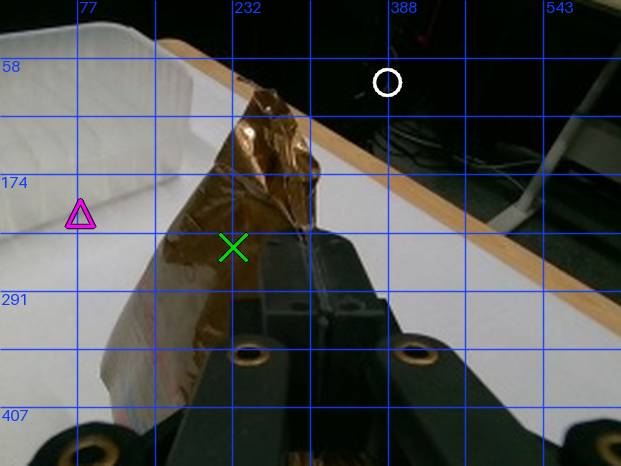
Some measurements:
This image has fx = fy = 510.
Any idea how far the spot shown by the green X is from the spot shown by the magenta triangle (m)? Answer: About 0.306 m.
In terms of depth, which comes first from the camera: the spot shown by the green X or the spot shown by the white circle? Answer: Should be the spot shown by the green X.
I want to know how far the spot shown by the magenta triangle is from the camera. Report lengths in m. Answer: Maybe 0.387 m.
